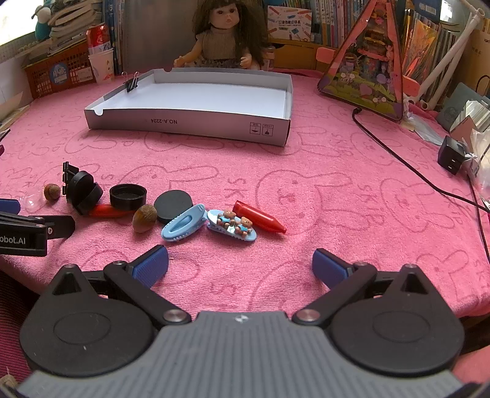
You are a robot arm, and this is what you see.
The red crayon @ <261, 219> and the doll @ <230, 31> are 471 millimetres apart.
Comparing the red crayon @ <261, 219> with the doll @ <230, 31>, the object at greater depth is the doll.
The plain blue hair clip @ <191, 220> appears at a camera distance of 165 millimetres.
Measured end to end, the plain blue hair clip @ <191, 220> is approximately 37 millimetres.
